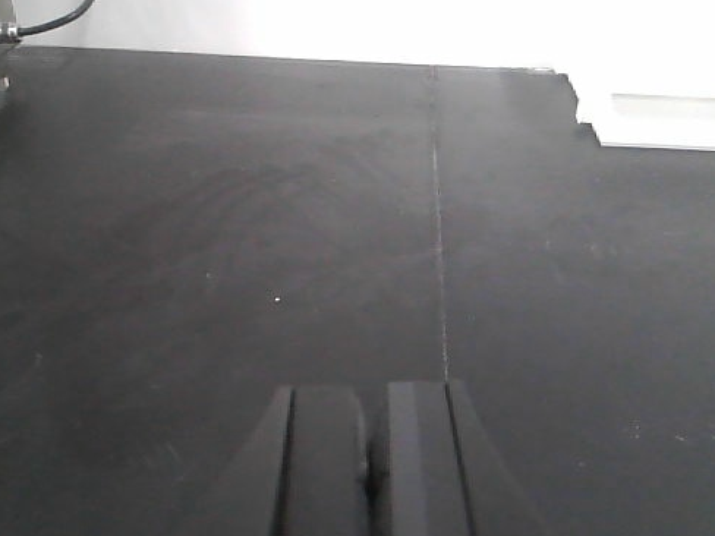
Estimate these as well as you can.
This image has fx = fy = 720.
**How far from the camera would you say the spot at (339, 292) is?
A) 197.3 cm B) 90.8 cm C) 41.8 cm D) 19.2 cm**
C

**How far into the scene is the spot at (532, 314), counting from the camera?
A) 40.3 cm B) 19.7 cm**
A

**Distance of the spot at (79, 91) from the lens?
A) 46.3 cm B) 31.5 cm C) 21.5 cm D) 68.1 cm**
D

**Which object has the greater depth, the spot at (449, 97) or the spot at (405, 390)?
A) the spot at (449, 97) B) the spot at (405, 390)**
A

